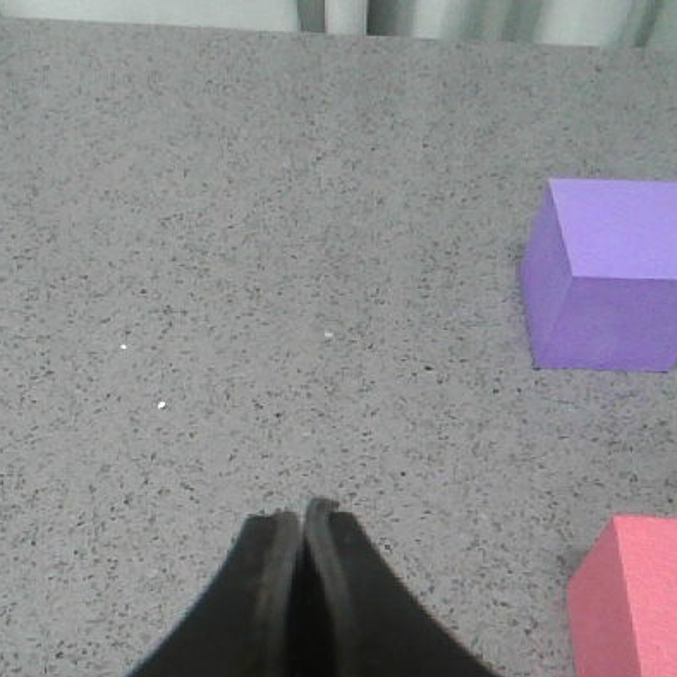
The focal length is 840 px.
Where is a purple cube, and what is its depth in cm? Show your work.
Position in the image: (624, 275)
Endpoints: (620, 368), (626, 181)
Apparent span = sqrt((626 - 620)**2 + (368 - 181)**2) = 187 px
Real span ~ 8.2 cm
Depth = focal length * real span / apparent span = 840 * 8.2 / 187 = 36.8 cm
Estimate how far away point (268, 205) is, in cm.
45.0
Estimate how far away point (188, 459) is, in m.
0.351
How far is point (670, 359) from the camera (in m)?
0.377
